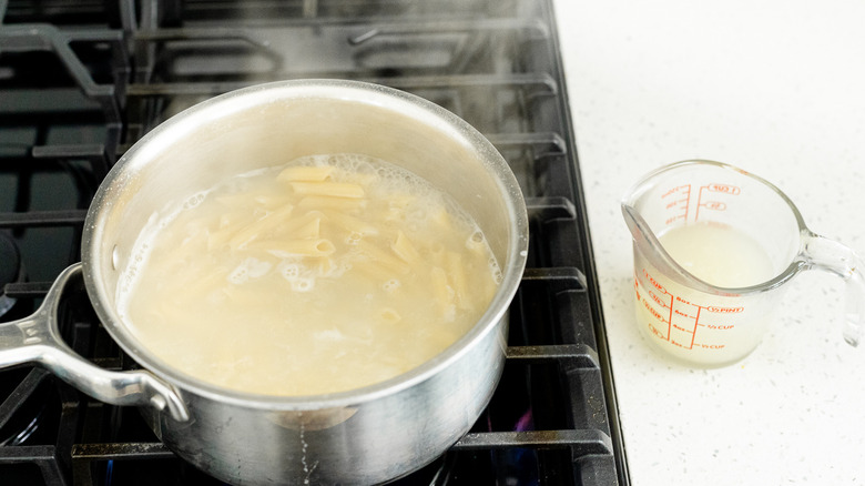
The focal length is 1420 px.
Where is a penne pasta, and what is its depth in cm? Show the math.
Location: (295, 246)
Endpoints: (246, 246), (335, 247)
Size in the image = √((335 - 246)² + (247 - 246)²) = 89 px
Physical size ≈ 4.5 cm
Distance from the camera = focal length · physical size / size in the image = 1420 · 4.5 / 89 = 71.8 cm
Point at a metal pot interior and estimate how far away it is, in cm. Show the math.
Location: (278, 143)
Endpoints: (92, 206), (501, 160)
Size in the image = √((501 - 92)² + (206 - 160)²) = 412 px
Physical size ≈ 21.0 cm
Distance from the camera = focal length · physical size / size in the image = 1420 · 21.0 / 412 = 72.4 cm
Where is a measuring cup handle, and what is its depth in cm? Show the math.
Location: (847, 272)
Endpoints: (817, 234), (864, 333)
Size in the image = √((864 - 817)² + (333 - 234)²) = 110 px
Physical size ≈ 5.1 cm
Distance from the camera = focal length · physical size / size in the image = 1420 · 5.1 / 110 = 65.8 cm
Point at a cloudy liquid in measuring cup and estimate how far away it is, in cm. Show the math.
Location: (700, 310)
Endpoints: (689, 363), (723, 224)
Size in the image = √((723 - 689)² + (363 - 224)²) = 143 px
Physical size ≈ 7.0 cm
Distance from the camera = focal length · physical size / size in the image = 1420 · 7.0 / 143 = 69.5 cm
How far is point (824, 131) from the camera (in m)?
0.812
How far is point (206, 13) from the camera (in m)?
0.904
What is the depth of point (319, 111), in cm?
73.8
